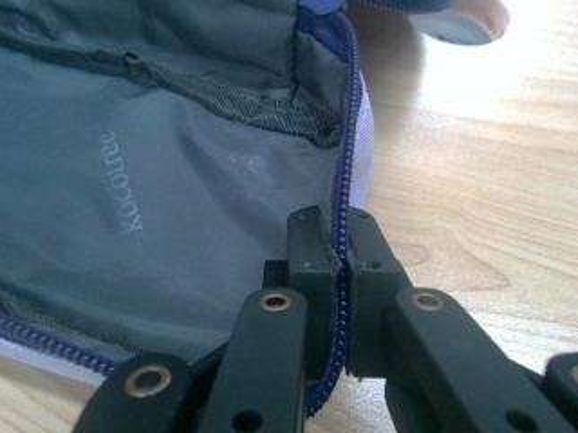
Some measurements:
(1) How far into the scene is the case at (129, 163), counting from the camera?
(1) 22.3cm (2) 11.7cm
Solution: 2
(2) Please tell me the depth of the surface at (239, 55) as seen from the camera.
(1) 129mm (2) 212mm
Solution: 1
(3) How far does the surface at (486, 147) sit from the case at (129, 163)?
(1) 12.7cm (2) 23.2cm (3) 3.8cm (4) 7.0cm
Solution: 1
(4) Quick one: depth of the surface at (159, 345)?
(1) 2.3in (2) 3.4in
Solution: 2
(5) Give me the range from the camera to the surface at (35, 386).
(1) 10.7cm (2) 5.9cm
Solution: 1
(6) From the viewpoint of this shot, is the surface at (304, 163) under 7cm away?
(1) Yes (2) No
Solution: 2
